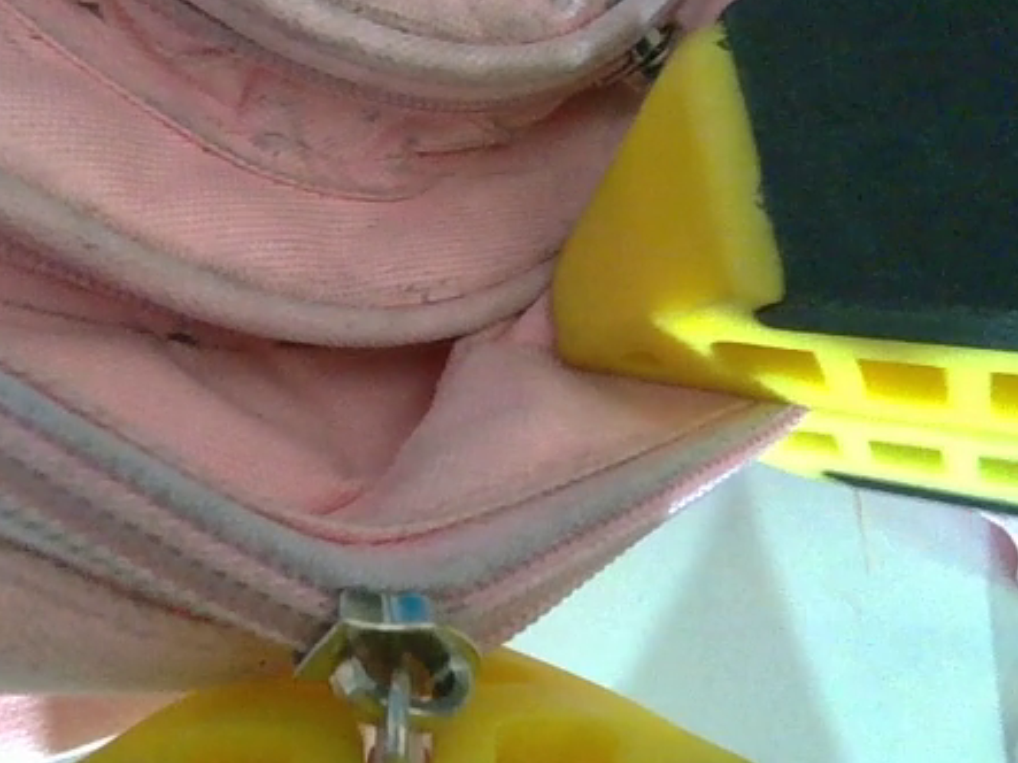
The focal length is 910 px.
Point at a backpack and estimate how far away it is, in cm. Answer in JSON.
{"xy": [132, 159], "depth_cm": 9.6}
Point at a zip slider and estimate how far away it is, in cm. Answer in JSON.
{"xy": [407, 669], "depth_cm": 7.9}
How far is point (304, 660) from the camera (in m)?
0.079
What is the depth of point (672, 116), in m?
0.087
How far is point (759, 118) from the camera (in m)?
0.080
